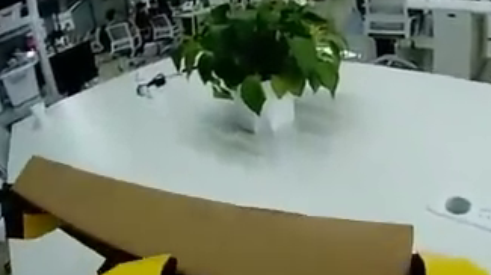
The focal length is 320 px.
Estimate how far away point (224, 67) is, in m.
0.614
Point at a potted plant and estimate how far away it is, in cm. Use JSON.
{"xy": [257, 53], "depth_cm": 60.0}
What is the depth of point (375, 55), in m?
3.496
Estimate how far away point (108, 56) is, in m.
5.221
